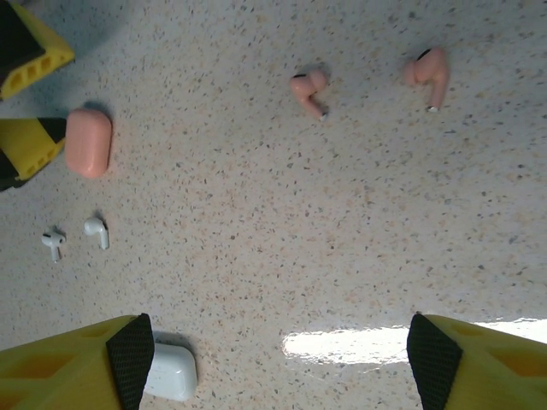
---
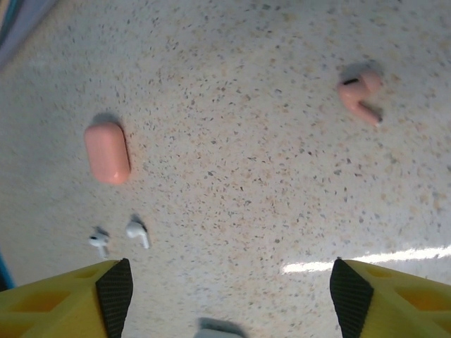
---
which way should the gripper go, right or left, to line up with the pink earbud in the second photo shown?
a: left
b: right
b
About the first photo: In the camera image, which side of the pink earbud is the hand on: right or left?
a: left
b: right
a
